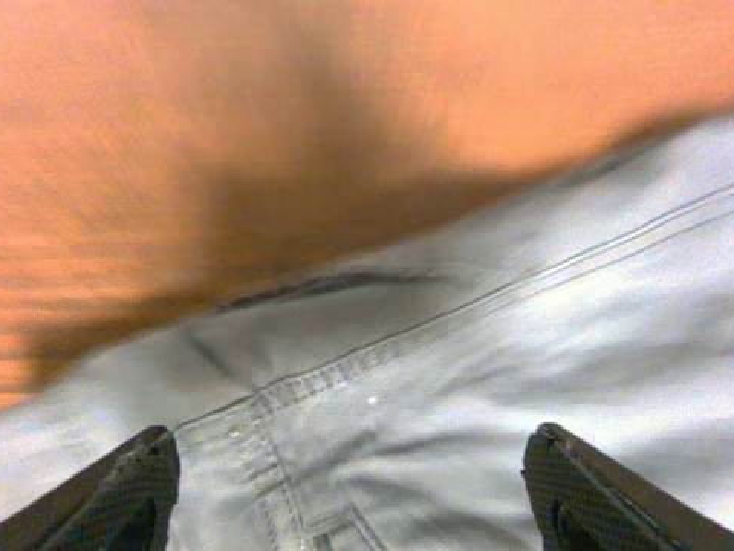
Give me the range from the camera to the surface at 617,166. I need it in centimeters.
Looks like 22.4 cm.
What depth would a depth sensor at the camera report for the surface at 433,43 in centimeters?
The surface at 433,43 sits about 22.6 cm away.
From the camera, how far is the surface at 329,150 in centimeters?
Approximately 21.3 cm.
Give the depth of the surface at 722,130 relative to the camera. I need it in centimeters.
Maybe 23.2 cm.
